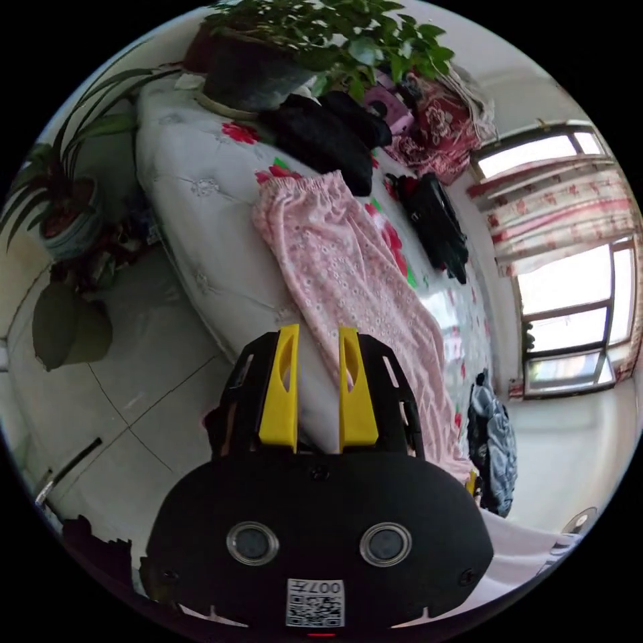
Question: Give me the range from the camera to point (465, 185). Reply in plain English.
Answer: It's about 103.7cm away.

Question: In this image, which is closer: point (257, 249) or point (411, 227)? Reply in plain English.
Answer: Point (257, 249), it seems.

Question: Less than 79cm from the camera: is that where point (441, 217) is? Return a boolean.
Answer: True

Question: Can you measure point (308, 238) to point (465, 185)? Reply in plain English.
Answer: Estimated: 182.4cm.

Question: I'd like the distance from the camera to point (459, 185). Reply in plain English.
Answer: Around 107.7cm.

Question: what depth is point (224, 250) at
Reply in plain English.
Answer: Close to 18.3cm.

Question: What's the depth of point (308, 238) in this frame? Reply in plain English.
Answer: Estimated at 23.3cm.

